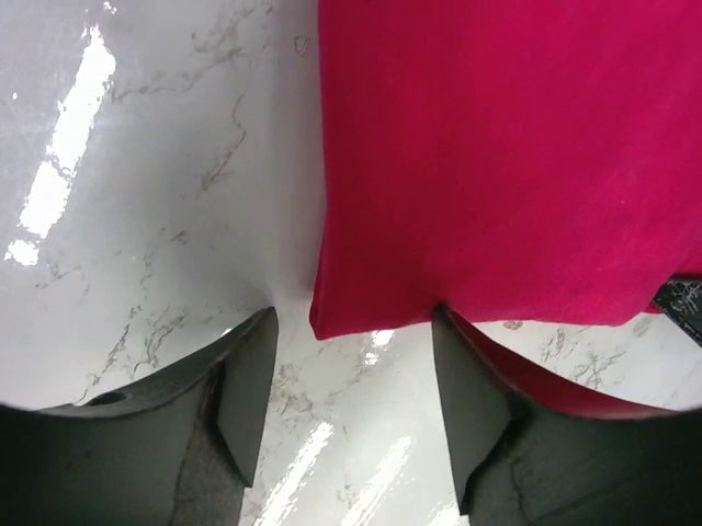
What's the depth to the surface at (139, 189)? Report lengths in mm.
122 mm
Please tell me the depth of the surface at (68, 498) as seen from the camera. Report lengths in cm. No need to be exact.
5 cm
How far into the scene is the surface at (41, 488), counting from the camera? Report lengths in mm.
44 mm
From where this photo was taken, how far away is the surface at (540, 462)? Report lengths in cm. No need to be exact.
6 cm
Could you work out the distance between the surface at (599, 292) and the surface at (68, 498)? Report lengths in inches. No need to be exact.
8 in
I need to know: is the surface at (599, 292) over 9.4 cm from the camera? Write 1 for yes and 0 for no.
1
